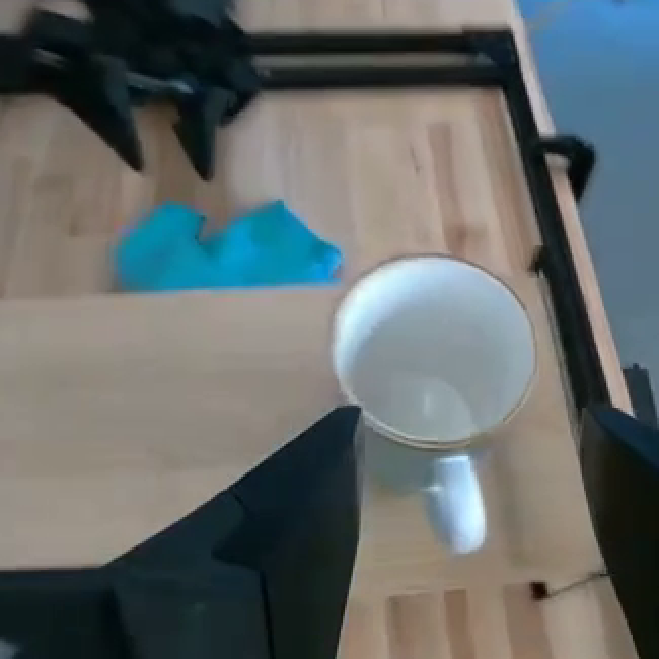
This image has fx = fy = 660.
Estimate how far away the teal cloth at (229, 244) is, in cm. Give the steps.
Actual size ≈ 18.3 cm
Opposite edges: (116, 248), (324, 241)
Size in pixels = √((324 - 116)² + (248 - 241)²) = 208 px
Depth = focal length × actual size / size in pixels = 660 × 18.3 / 208 = 58.1 cm
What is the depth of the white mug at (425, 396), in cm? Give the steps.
Actual size ≈ 7.7 cm
Opposite edges: (335, 368), (505, 421)
Size in pixels = √((505 - 335)² + (421 - 368)²) = 178 px
Depth = focal length × actual size / size in pixels = 660 × 7.7 / 178 = 28.6 cm
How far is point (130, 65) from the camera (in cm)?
48.2
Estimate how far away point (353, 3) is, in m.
0.794
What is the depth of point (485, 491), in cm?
38.3
